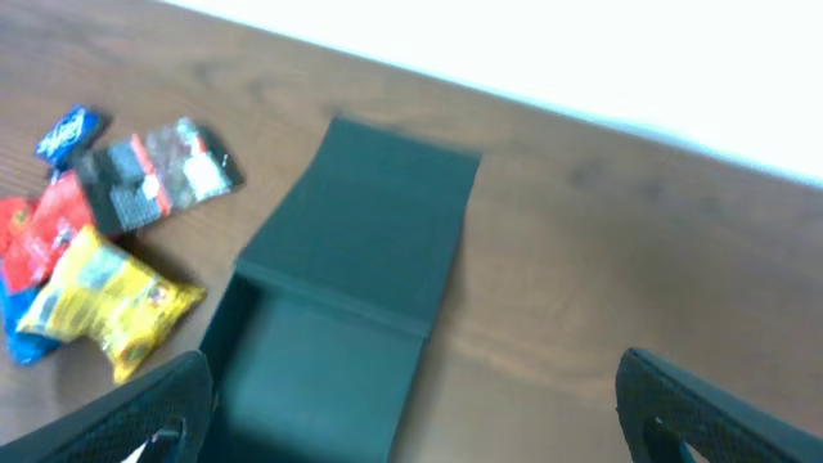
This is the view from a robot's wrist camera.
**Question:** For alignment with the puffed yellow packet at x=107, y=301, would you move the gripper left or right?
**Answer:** Left, as far as I can tell.

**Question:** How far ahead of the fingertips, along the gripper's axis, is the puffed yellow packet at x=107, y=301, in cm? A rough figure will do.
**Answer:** 28 centimetres in the pointing direction.

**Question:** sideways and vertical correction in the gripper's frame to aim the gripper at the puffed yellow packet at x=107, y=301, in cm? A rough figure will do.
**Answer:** You'd move 31 centimetres left and 17 centimetres down.

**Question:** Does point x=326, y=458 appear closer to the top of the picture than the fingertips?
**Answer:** No.

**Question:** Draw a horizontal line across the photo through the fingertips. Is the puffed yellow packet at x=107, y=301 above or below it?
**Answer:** The puffed yellow packet at x=107, y=301 appears above the fingertips in the photo.

